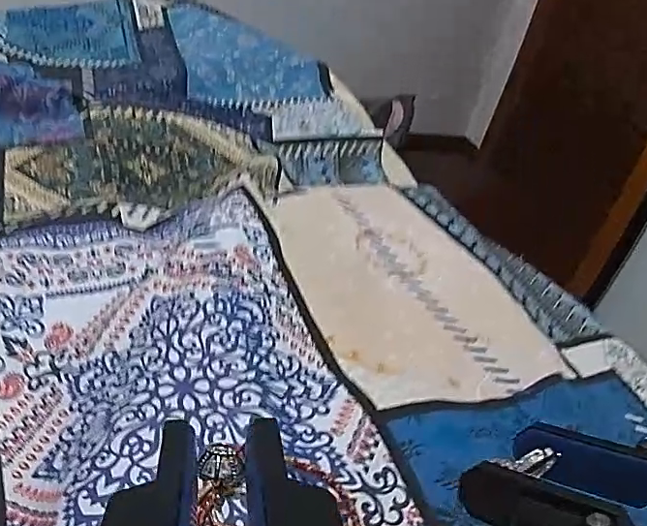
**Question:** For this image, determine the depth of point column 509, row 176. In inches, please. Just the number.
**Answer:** 85.6

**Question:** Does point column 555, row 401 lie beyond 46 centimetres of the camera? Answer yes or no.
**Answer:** no

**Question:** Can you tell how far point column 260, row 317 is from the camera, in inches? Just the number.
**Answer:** 10.7

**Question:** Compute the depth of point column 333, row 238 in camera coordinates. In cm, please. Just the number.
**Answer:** 39.7

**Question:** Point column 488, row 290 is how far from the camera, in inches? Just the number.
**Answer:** 15.3

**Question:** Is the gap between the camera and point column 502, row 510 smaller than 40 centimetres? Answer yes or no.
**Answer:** yes

